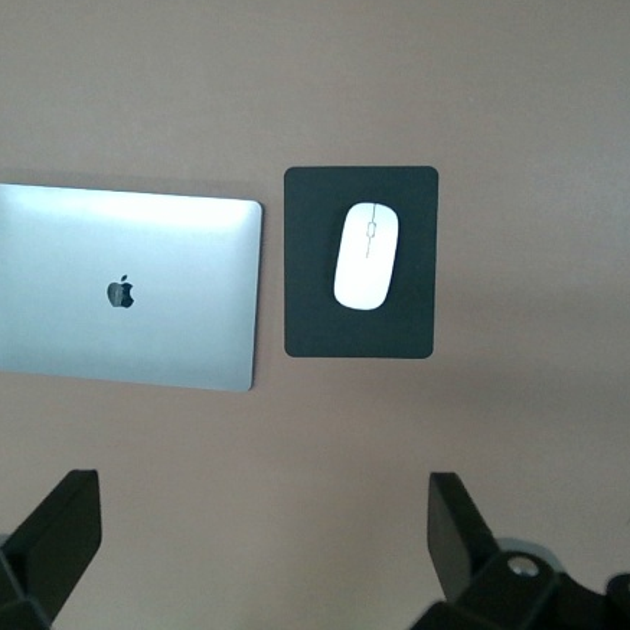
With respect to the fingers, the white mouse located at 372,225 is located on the right.
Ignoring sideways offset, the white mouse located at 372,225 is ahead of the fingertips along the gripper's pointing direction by 42.4 cm.
